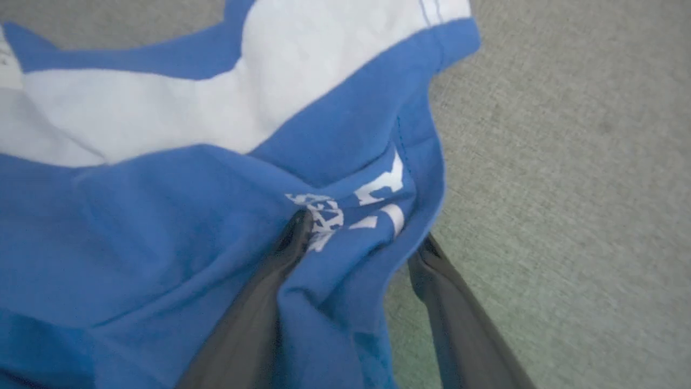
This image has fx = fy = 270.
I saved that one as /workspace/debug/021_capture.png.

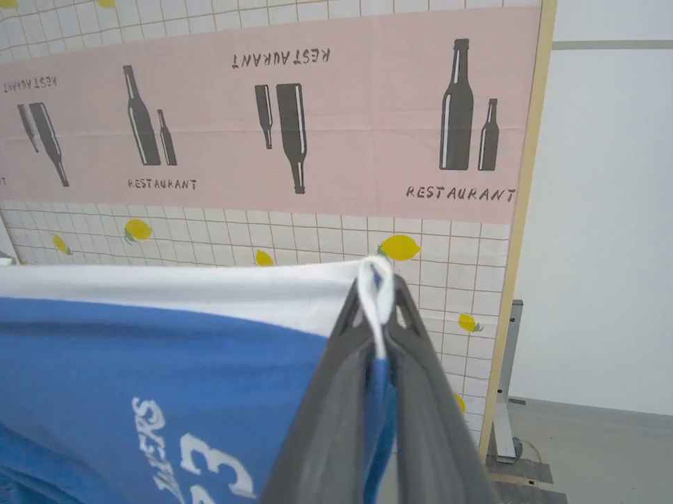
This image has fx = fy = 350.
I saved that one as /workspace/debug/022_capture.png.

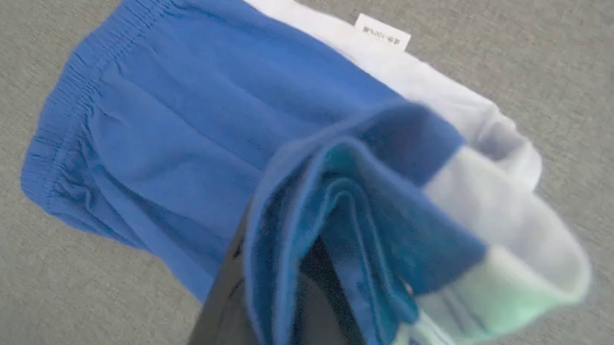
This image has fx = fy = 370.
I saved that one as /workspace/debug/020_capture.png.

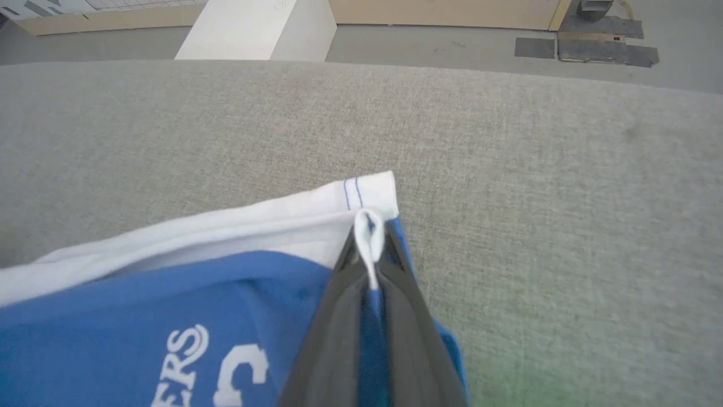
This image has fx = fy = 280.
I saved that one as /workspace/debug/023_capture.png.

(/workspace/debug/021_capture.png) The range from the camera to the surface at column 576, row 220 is 10 cm.
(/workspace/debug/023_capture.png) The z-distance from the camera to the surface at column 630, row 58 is 49 cm.
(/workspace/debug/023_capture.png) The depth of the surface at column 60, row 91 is 20 cm.
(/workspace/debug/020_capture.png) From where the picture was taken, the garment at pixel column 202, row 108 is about 17 cm away.
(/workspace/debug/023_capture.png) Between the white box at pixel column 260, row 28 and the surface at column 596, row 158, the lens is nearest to the surface at column 596, row 158.
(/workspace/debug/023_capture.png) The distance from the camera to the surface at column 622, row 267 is 9 cm.
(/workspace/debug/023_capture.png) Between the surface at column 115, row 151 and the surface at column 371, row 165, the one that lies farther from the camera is the surface at column 115, row 151.
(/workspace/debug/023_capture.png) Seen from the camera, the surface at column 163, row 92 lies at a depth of 17 cm.
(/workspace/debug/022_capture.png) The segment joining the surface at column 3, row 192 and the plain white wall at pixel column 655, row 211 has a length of 146 cm.
